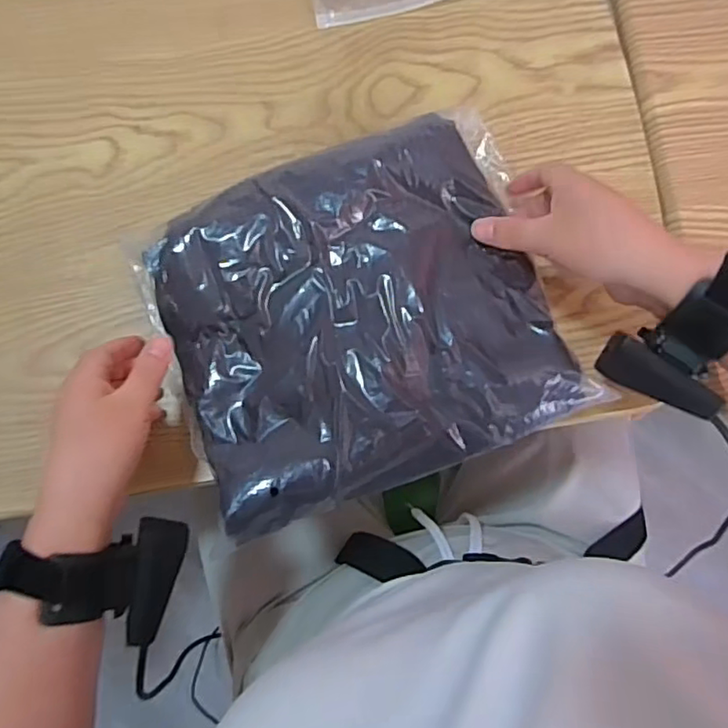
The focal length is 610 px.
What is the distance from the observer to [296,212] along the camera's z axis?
1.326ft

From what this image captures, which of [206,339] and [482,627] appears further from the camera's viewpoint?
[206,339]

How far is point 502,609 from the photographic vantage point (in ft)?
0.932

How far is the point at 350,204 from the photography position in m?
0.403

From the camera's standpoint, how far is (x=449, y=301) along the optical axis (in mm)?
391

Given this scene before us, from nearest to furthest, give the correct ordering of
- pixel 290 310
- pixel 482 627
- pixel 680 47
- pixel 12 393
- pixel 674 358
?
1. pixel 482 627
2. pixel 674 358
3. pixel 290 310
4. pixel 12 393
5. pixel 680 47

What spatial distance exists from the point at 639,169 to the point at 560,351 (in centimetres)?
19.0

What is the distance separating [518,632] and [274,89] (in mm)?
435

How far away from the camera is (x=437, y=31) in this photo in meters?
0.502

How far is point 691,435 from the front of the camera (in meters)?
1.125

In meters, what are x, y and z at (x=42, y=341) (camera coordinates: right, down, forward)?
(-0.243, -0.017, 0.459)

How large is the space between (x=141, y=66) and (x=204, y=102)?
6.4 cm

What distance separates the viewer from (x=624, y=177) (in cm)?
47.2

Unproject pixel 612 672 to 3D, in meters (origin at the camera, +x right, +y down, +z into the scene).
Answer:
(0.096, 0.119, 0.233)

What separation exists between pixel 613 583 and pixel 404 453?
147mm

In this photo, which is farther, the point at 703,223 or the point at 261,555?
the point at 261,555

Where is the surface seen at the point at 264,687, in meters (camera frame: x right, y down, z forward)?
(-0.047, 0.153, 0.286)

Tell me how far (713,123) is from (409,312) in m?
0.304

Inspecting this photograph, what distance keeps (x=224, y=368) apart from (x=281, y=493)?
9.6cm

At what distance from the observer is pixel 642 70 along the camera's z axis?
492 millimetres

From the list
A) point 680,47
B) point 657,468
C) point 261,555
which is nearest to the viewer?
point 680,47

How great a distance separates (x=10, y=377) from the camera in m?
0.451

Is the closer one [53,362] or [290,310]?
[290,310]
